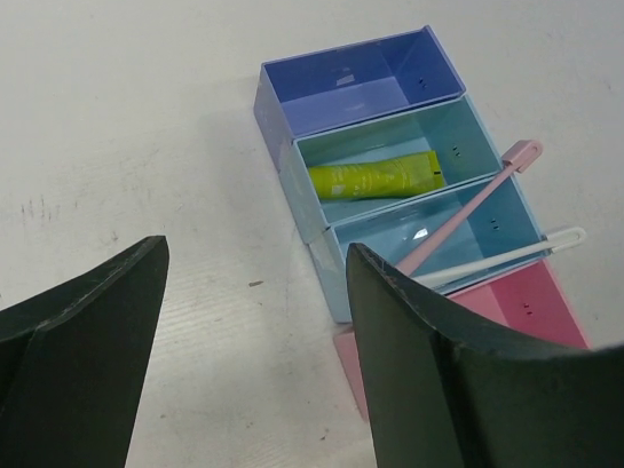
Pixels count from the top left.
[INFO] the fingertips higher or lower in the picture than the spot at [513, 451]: Higher
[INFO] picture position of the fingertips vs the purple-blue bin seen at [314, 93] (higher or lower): Lower
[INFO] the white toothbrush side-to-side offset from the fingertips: Right by 23.0 cm
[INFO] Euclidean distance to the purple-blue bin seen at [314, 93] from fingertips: 32.3 cm
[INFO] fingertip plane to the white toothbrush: 11.6 cm
